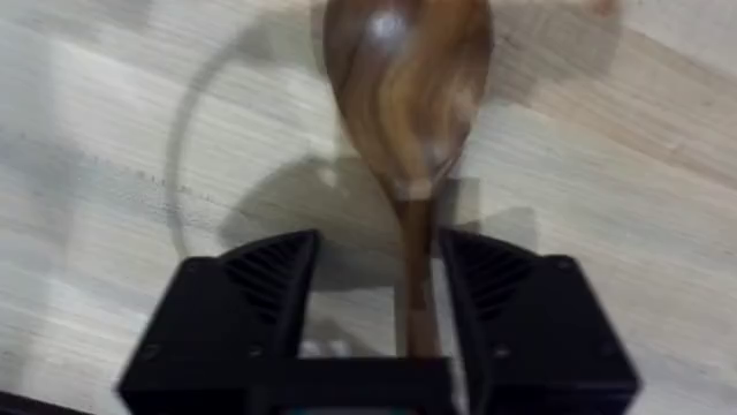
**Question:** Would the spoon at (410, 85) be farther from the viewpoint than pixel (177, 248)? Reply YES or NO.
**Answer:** NO

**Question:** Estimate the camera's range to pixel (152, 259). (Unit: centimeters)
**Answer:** 21.1 centimeters

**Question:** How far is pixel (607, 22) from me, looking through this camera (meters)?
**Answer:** 0.181 meters

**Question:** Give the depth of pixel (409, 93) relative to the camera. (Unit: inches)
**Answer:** 6.8 inches

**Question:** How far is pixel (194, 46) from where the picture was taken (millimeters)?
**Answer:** 180 millimeters

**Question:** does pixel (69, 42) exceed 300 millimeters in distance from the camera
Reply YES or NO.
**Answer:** NO

